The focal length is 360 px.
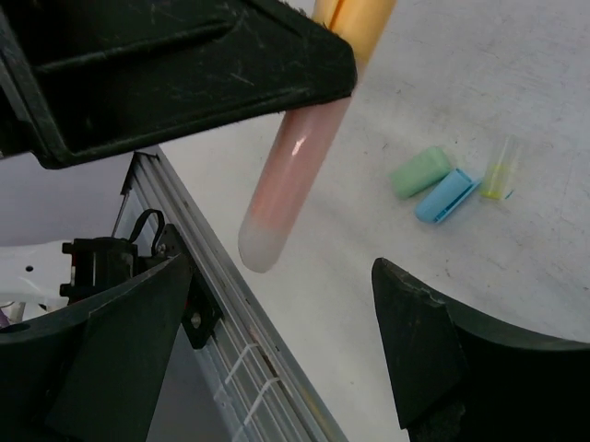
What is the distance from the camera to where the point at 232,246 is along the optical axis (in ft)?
1.43

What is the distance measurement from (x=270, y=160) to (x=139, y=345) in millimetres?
69

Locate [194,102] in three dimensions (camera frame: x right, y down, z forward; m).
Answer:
(-0.028, -0.034, 0.098)

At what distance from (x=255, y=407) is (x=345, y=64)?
1.200 feet

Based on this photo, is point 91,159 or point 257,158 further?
point 257,158

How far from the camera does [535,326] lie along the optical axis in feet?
0.67

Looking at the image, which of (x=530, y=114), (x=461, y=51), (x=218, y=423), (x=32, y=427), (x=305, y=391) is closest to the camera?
(x=32, y=427)

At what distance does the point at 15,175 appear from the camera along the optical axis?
23.64 inches

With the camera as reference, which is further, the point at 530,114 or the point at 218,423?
the point at 218,423

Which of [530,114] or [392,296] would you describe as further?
[530,114]

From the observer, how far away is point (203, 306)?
453 millimetres

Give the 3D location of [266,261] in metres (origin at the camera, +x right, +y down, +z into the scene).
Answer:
(-0.010, 0.013, 0.132)

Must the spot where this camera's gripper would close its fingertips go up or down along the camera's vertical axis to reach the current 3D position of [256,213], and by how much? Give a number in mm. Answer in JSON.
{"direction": "up", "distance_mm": 21}

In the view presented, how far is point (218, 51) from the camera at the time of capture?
0.309 ft

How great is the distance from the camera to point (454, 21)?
0.862 ft

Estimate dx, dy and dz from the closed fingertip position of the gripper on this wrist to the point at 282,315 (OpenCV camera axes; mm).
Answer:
(-6, 72, 210)

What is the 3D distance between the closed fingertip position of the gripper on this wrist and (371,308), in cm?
15.8

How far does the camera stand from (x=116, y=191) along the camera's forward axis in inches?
28.28

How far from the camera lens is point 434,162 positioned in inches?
9.57

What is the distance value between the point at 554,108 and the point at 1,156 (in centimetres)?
26.2

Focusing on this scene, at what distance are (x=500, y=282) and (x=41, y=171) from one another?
2.317 feet

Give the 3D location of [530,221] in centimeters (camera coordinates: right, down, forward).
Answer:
(14.0, -0.3, 21.3)

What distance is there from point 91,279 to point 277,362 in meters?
0.22

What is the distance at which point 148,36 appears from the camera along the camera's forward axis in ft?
0.30

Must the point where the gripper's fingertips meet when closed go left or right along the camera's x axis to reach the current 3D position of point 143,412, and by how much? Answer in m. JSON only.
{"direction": "left", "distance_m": 0.039}

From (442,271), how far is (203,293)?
307 millimetres

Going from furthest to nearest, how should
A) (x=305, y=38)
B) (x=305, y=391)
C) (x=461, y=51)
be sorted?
(x=305, y=391) > (x=461, y=51) > (x=305, y=38)
